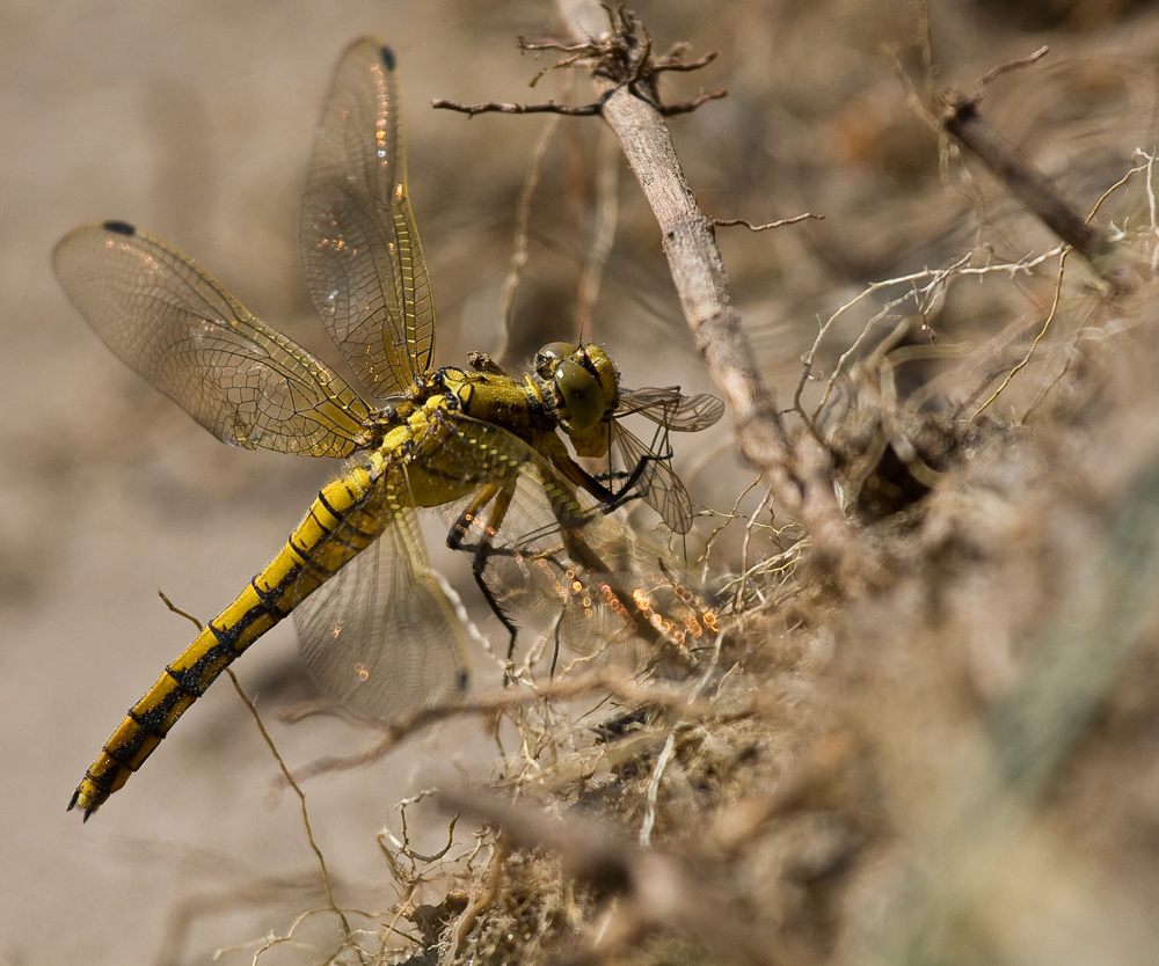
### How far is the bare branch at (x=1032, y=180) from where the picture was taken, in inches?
~4 inches

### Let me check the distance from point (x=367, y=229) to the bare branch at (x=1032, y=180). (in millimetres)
~64 millimetres

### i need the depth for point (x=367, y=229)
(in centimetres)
~13 centimetres

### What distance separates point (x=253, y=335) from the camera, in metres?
~0.13 metres

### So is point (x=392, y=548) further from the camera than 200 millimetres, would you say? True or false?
false

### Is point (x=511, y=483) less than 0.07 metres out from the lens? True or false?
false

